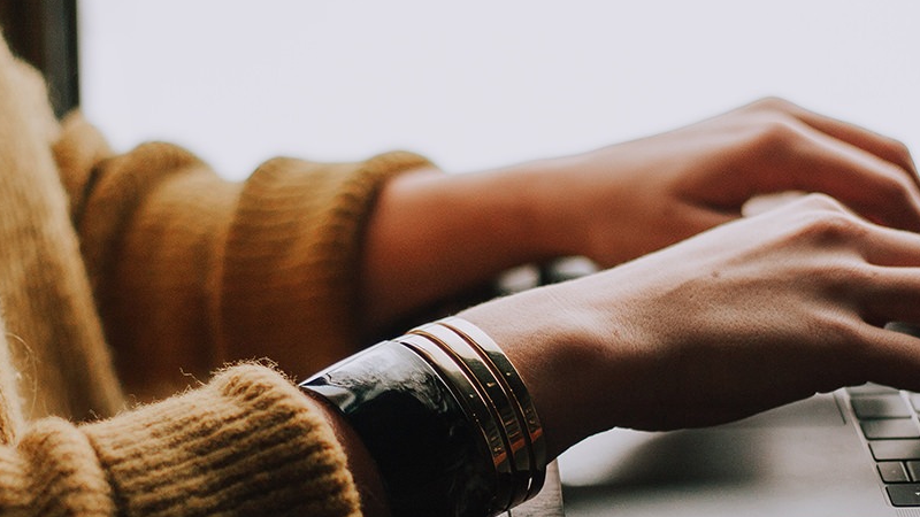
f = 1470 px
> Tell me the distance from the viewpoint to the stacked bracelet at (x=441, y=430).
40.6 cm.
> Tell me the distance from the viewpoint to the gold bangle bracelet at (x=487, y=392).
41.5 cm.
> Teleop here, how wide is the stacked bracelet at (x=441, y=430) so I can set the jaws?
5.6 cm.
